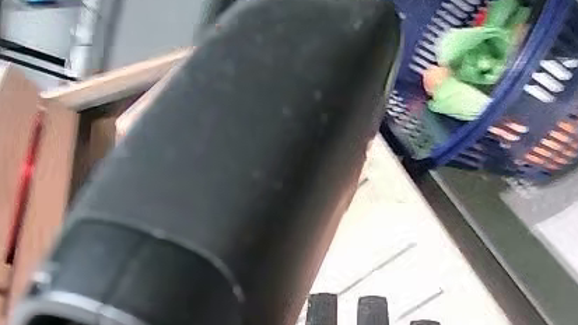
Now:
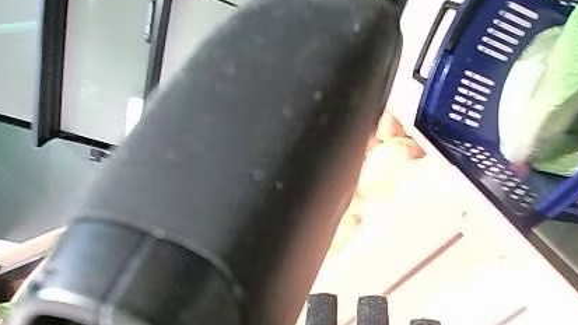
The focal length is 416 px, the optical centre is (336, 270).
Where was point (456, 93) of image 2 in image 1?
hidden
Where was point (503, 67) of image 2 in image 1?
[411, 2]
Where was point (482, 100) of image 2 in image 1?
hidden
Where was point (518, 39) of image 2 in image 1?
out of view
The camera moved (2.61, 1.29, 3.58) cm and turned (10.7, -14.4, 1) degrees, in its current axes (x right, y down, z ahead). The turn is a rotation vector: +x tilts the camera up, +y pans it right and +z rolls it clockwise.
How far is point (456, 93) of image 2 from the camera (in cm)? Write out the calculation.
Same point in image 1: hidden, so can't triangulate
Depth by eye ≈ 68.6 cm
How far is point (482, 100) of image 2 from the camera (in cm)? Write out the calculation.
Same point in image 1: hidden, so can't triangulate
Depth by eye ≈ 68.7 cm
